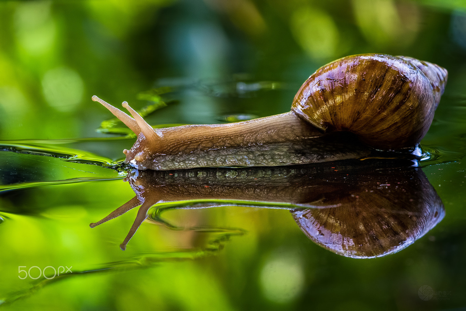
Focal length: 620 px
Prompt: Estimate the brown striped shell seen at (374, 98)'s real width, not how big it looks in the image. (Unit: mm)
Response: 30 mm.

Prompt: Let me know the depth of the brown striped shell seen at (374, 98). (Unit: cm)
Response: 19.4 cm.

